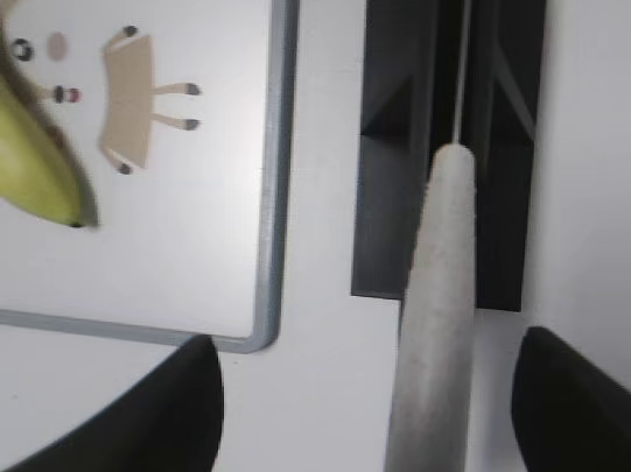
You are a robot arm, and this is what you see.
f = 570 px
Please say distance from gripper finger tip until the banana. Round it. Reply in plain English.
About 20 centimeters straight-line.

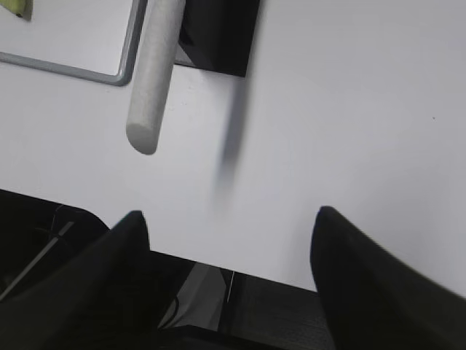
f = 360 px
Please say distance from gripper finger tip until the pale whitish handle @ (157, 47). Round it. Reply in plain English.
About 13 centimeters straight-line.

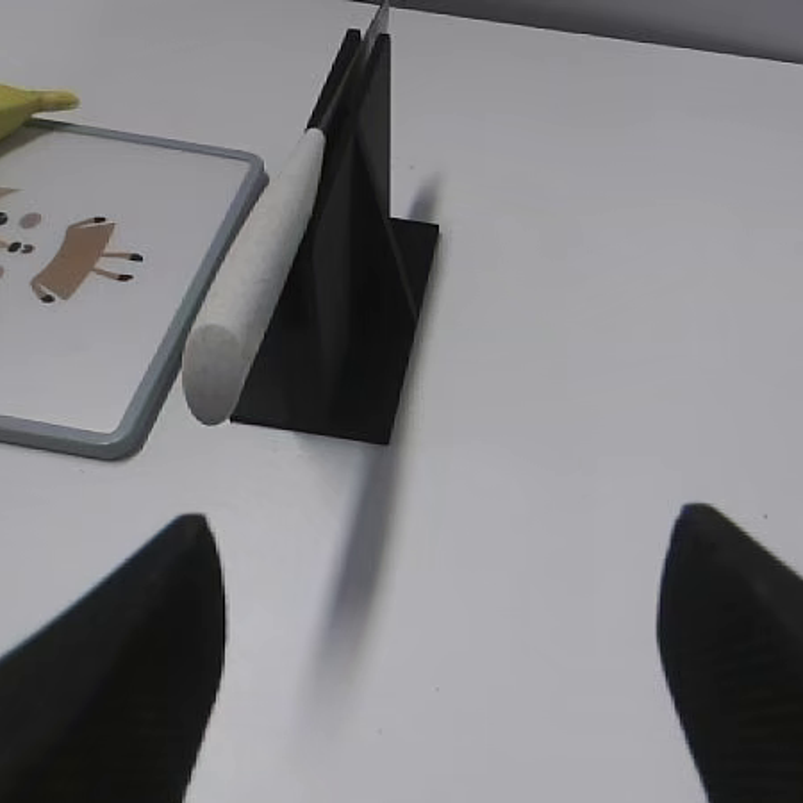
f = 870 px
Please say distance from gripper finger tip until the blade @ (368, 40). Round it. Reply in plain English.
About 34 centimeters straight-line.

